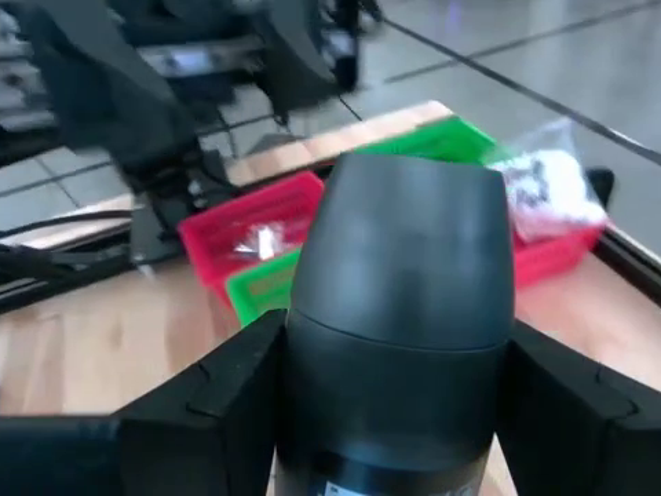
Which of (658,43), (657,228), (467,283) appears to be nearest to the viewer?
(467,283)

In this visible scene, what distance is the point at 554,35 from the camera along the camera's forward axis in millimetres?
3295

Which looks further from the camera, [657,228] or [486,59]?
[486,59]

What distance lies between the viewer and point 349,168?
3.26 inches

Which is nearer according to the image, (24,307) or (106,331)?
(106,331)

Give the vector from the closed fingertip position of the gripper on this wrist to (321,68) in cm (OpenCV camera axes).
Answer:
(-1.6, -8.4, 5.4)

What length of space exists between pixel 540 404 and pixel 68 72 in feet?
0.63

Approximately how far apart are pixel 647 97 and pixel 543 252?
8.896 ft

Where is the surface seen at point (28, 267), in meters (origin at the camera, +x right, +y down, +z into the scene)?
(-0.315, 0.021, 0.470)

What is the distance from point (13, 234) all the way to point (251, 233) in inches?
13.96

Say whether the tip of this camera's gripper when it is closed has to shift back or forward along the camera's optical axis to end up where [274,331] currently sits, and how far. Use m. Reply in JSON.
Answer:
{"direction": "back", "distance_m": 0.017}

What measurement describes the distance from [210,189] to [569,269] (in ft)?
1.25

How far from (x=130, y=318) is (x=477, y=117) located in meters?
2.47

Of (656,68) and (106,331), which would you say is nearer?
(106,331)

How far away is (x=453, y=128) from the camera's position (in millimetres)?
529

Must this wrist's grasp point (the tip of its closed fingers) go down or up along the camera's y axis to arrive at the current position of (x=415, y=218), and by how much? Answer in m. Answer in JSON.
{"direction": "up", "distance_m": 0.024}

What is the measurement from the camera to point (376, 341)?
7.4 cm

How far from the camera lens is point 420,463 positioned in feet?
0.25

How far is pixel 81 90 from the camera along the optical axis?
0.18m

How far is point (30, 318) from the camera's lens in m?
0.48

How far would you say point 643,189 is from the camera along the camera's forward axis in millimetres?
1827

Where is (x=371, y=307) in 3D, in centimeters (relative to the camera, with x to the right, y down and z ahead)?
(0.7, 1.0, 7.4)

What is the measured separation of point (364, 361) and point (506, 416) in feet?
0.12

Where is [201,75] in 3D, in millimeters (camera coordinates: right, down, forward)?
(-62, -83, 217)

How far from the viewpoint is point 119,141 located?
0.586 ft

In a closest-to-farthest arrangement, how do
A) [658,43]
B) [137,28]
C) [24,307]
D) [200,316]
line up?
[137,28]
[200,316]
[24,307]
[658,43]

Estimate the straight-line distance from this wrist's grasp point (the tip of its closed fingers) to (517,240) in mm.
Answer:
371
